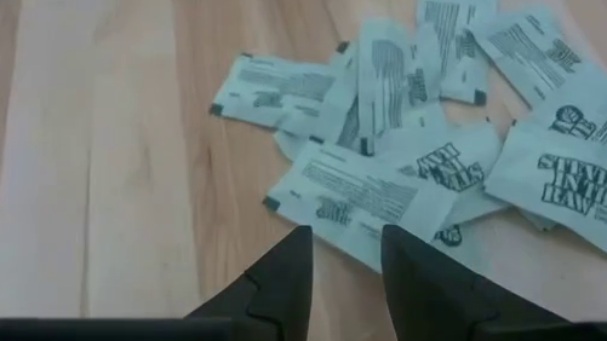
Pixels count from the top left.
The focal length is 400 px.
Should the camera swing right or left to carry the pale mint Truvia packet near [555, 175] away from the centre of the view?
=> left
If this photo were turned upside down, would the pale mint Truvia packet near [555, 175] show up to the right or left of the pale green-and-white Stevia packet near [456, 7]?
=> left
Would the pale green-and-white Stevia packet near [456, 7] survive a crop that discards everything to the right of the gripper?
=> no
